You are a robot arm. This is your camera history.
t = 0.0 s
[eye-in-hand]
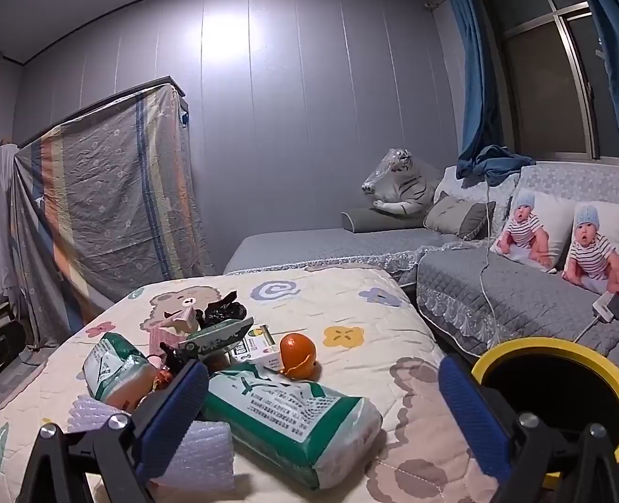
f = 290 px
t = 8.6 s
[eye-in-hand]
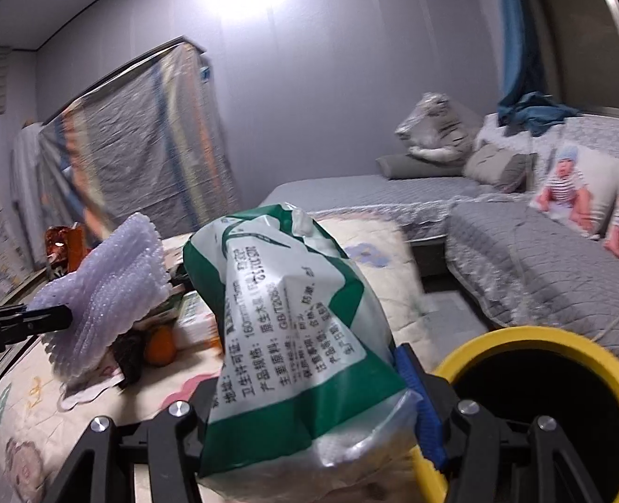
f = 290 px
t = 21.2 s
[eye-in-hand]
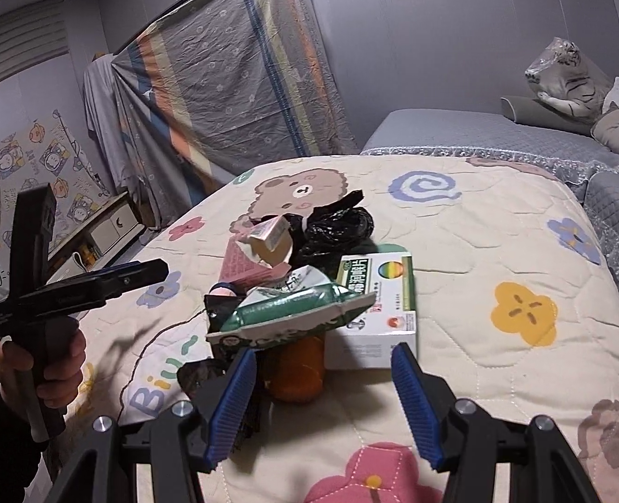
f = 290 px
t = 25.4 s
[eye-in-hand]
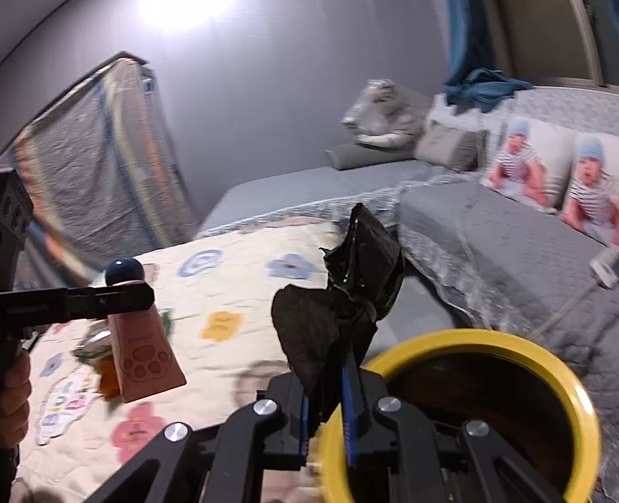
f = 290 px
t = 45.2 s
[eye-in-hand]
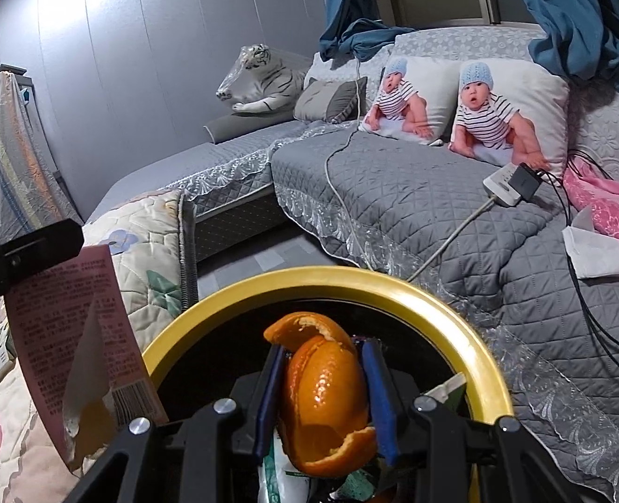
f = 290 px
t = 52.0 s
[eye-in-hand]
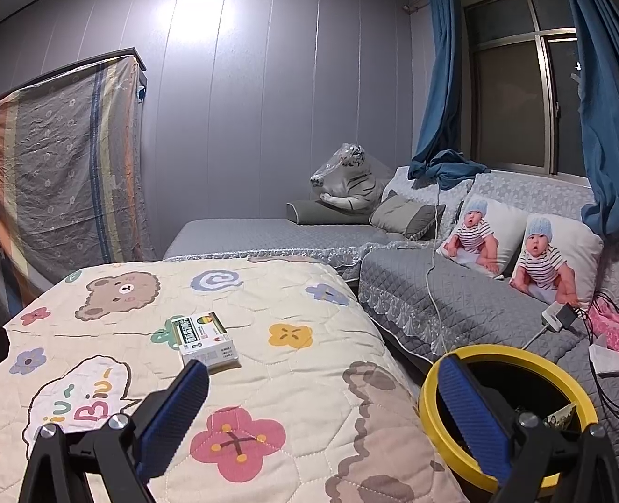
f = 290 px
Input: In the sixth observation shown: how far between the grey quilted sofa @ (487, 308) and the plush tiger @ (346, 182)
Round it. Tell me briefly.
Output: Looks like 1.6 m.
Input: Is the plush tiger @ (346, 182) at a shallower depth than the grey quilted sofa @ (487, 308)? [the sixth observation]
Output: Nope
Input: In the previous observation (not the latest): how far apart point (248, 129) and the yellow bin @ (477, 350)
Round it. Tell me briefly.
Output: Around 1.8 m, point to point.
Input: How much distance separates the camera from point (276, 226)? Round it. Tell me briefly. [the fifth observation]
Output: Somewhere near 1.4 m.
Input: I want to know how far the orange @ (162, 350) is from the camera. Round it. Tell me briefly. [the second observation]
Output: Looks like 0.3 m.
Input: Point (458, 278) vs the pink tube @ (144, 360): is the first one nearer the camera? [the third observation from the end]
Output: Nope
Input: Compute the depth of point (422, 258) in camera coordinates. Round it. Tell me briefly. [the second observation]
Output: Depth: 1.3 m.
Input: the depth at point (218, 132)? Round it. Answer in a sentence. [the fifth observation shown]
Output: The camera is 1.7 m from point (218, 132).
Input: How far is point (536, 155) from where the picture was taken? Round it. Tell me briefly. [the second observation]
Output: Close to 1.1 m.
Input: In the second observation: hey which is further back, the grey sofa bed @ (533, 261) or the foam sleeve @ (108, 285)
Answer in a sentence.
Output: The farther one is the grey sofa bed.
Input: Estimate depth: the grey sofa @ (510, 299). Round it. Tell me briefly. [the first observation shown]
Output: Roughly 0.7 m.
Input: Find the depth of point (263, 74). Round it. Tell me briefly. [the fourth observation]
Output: Depth: 1.8 m.
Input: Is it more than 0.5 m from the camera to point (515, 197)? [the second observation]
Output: Yep
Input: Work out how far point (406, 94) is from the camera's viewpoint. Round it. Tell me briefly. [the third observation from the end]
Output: Estimated at 1.8 m.
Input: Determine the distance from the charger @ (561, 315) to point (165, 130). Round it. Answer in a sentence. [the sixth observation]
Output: It's about 2.4 m.
